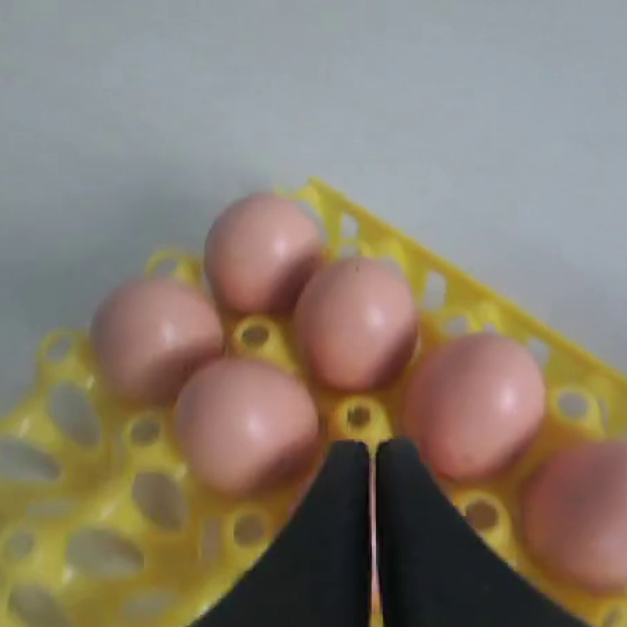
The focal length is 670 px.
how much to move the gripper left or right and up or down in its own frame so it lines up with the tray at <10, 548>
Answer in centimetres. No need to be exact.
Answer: 10 to the left, 6 down
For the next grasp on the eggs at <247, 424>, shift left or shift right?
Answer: left
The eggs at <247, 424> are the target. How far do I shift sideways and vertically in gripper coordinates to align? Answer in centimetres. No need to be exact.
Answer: 3 to the left, 2 down
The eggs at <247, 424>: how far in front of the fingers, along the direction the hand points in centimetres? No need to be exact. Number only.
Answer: 6
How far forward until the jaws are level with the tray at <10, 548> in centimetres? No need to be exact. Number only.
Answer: 6
